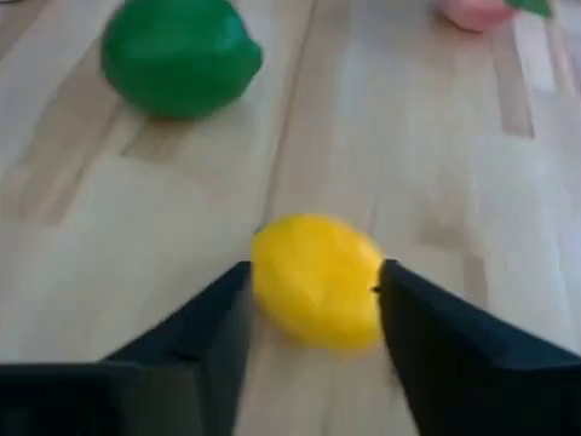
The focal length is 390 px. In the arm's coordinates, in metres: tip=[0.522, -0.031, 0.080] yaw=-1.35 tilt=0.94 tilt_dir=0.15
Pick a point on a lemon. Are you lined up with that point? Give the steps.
Lemon: at (316, 279)
Spot straight below the gripper: (301, 346)
Error right in the image: about 0.005 m
Error up in the image: about 0.022 m
Image right, in the arm's axes = (cos(yaw), sin(yaw)) = (cos(-1.35), sin(-1.35)) = (0.219, -0.976)
Image up, in the arm's axes = (-sin(yaw), cos(yaw)) = (0.976, 0.219)
Move = error right * image right + error up * image up = 0.005 * (0.219, -0.976) + 0.022 * (0.976, 0.219) = (0.023, 0.000) m
Target = tip + move = (0.522, -0.031) + (0.023, 0.000) = (0.545, -0.031) m
Distance to move = sqrt(0.023^2 + 0.000^2) = 0.023 m
Lined up (within 0.02 m)? 0.023 >= 0.02, so no
